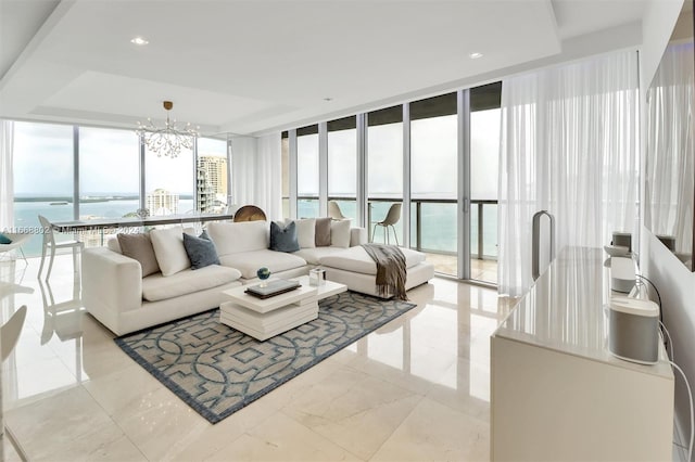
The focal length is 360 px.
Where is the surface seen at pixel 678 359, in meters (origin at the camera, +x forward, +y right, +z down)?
(1.70, 1.55, 0.60)

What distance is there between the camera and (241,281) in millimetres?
3959

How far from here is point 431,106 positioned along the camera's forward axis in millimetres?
5188

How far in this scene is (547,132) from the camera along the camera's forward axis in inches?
152

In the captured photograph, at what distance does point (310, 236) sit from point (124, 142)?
4941 mm

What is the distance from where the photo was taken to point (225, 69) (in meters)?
3.72

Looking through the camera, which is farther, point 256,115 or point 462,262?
point 256,115

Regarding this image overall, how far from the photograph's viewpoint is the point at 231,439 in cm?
179

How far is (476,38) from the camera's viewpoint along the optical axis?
10.1 ft

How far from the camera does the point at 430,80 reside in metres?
4.21

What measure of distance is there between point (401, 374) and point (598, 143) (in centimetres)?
299

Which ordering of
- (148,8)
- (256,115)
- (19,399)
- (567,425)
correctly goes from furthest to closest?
1. (256,115)
2. (148,8)
3. (19,399)
4. (567,425)

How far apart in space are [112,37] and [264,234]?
9.07ft

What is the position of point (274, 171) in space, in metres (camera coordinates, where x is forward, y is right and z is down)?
(7.92, -1.60, -1.29)

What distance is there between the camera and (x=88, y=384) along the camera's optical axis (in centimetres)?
228

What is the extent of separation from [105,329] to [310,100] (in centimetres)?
362

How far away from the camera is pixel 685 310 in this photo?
1.50m

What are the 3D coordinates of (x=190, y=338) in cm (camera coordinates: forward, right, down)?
(295, -127, 88)

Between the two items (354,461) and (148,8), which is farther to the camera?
(148,8)

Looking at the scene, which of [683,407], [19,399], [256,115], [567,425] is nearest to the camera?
[567,425]

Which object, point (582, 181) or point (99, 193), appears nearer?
point (582, 181)

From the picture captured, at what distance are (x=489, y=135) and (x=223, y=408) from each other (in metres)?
4.26

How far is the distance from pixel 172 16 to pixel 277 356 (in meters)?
2.57
